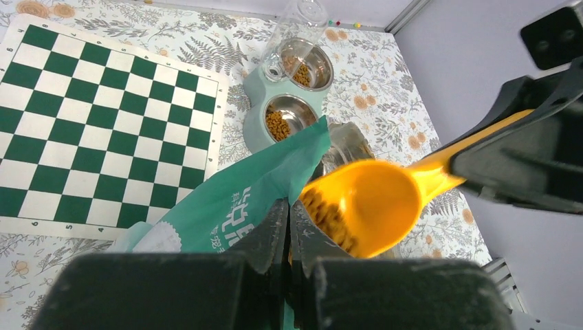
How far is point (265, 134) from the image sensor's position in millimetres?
523

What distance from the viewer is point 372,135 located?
2.348ft

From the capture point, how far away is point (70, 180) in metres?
0.411

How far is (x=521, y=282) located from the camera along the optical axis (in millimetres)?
750

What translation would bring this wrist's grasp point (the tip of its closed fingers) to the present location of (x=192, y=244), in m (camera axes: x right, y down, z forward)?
(-0.060, 0.028, 0.032)

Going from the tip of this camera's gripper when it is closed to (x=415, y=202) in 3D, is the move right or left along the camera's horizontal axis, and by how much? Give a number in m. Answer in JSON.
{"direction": "right", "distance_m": 0.078}

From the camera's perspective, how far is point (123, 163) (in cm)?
44.8

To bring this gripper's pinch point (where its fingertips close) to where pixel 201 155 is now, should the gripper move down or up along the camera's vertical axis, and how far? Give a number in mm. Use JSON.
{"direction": "up", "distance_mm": 40}

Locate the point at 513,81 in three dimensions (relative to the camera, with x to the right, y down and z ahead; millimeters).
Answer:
(179, -70, 237)

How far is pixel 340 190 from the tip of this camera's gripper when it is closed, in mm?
56

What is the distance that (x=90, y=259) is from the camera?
1.33 inches

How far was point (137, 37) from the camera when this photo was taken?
1.744 ft

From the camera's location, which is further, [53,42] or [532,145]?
[53,42]

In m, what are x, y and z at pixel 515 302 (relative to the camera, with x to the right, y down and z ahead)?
(0.559, 0.337, 0.735)

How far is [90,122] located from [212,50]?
26.7 centimetres

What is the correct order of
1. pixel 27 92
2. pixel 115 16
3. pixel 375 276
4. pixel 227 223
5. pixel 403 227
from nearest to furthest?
pixel 375 276, pixel 227 223, pixel 403 227, pixel 27 92, pixel 115 16

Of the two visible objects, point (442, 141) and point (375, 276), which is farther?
point (442, 141)

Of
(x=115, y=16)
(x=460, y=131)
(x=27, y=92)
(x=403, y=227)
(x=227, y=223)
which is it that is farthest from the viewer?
(x=460, y=131)

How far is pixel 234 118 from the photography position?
1.844 feet

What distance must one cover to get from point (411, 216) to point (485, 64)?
74.5cm

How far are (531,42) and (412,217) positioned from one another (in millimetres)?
188

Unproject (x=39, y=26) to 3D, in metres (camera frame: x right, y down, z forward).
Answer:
(-0.401, -0.224, 0.463)

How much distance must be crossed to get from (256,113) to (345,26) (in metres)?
0.484

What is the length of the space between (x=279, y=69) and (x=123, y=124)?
0.967ft

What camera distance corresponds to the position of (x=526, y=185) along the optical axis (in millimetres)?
184

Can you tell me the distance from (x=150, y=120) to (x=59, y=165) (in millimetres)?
142

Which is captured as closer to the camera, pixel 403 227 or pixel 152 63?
pixel 403 227
